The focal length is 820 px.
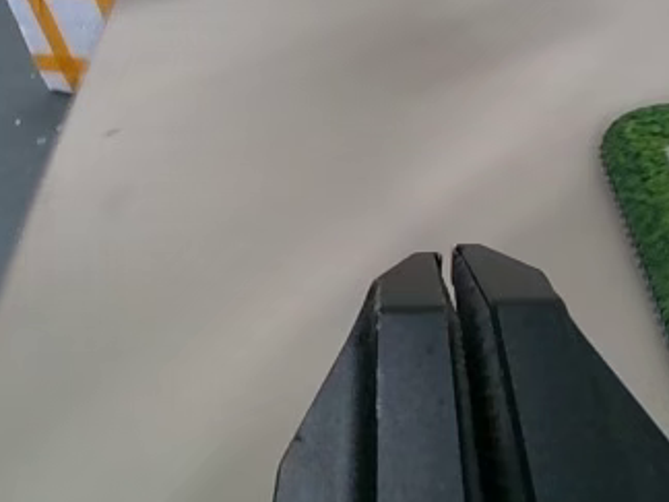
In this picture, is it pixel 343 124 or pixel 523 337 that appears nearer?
pixel 523 337

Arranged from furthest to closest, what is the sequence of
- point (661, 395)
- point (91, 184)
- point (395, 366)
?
point (91, 184) → point (661, 395) → point (395, 366)

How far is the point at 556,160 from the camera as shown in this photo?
150 millimetres

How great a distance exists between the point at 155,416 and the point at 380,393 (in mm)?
63

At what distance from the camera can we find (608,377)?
71 mm

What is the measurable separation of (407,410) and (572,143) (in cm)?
10.1

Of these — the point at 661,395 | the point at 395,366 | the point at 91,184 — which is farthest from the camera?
the point at 91,184

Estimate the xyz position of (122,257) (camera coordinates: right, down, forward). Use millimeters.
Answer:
(-36, 1, 144)

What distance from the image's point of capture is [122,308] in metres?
0.137

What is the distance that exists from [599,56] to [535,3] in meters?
0.027

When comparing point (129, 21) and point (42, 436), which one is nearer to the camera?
point (42, 436)

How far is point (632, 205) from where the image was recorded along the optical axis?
0.457 feet

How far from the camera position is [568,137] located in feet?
0.507

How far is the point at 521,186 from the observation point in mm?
146

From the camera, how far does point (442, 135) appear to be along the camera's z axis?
158 mm

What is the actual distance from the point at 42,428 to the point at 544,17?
135mm

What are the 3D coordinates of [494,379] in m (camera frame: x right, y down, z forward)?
(0.014, 0.011, 0.069)

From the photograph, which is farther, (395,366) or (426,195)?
(426,195)

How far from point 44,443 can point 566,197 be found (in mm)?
92

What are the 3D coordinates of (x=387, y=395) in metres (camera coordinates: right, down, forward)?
(0.004, 0.012, 0.067)

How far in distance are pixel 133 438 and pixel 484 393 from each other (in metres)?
0.067

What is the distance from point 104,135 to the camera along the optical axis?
169mm

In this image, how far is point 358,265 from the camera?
5.40 inches
